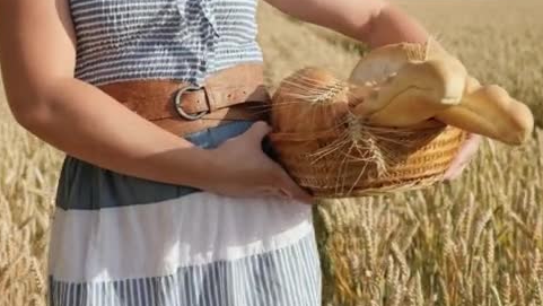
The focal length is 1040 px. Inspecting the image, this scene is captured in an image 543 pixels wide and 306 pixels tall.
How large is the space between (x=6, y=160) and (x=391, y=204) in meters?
1.39

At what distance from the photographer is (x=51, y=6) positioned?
1.30m

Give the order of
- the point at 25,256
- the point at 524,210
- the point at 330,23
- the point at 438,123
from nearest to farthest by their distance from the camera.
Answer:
the point at 438,123
the point at 330,23
the point at 25,256
the point at 524,210

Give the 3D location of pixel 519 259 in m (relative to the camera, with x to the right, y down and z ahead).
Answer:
(0.57, 0.24, 2.40)

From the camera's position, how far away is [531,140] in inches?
159

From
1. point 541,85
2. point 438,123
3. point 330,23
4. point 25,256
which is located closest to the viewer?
point 438,123

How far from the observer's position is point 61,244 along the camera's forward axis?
4.69ft

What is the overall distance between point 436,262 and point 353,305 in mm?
272

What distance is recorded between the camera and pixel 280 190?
4.41ft

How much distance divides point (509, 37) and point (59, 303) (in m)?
14.7

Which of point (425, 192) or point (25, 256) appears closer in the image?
point (25, 256)

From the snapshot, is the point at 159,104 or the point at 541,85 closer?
the point at 159,104

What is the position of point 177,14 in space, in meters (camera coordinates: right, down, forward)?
(-0.12, -0.18, 1.36)

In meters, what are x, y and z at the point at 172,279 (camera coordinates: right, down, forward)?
(-0.13, 0.17, 1.38)

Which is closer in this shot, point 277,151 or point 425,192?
point 277,151

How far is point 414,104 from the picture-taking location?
116cm

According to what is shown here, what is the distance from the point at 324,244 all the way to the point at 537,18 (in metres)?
22.7

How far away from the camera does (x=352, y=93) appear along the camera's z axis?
1.26m

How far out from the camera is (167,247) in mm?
1369

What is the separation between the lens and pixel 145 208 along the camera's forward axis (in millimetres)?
1378

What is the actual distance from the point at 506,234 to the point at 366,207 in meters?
0.36

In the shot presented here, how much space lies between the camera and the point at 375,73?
52.0 inches

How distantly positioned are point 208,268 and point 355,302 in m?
0.96
